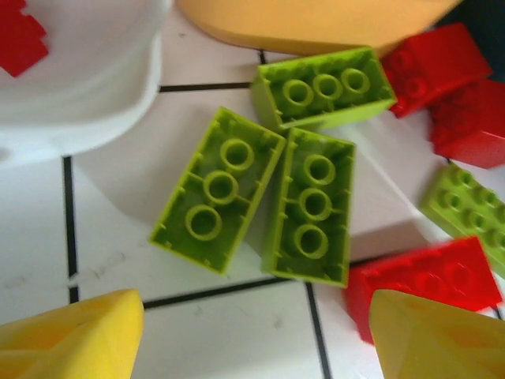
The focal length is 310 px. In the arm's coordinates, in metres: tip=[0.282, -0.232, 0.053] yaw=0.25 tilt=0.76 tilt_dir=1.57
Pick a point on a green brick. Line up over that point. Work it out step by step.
Green brick: at (202, 224)
Going straight down, the gripper lands at: (230, 296)
Error right in the picture ≈ -0.014 m
Error up in the picture ≈ 0.028 m
Picture right, in the arm's axes = (cos(yaw), sin(yaw)) = (cos(0.25), sin(0.25)) = (0.969, 0.247)
Picture up, in the arm's axes = (-sin(yaw), cos(yaw)) = (-0.247, 0.969)
Move = error right × picture right + error up × picture up = -0.014 × (0.969, 0.247) + 0.028 × (-0.247, 0.969) = (-0.020, 0.024) m
New position = tip + move = (0.282, -0.232) + (-0.020, 0.024) = (0.262, -0.208) m
Distance to move = √((-0.020)² + 0.024²) = 0.031 m
Already lined up (within 0.02 m)? 0.031 ≥ 0.02, so no
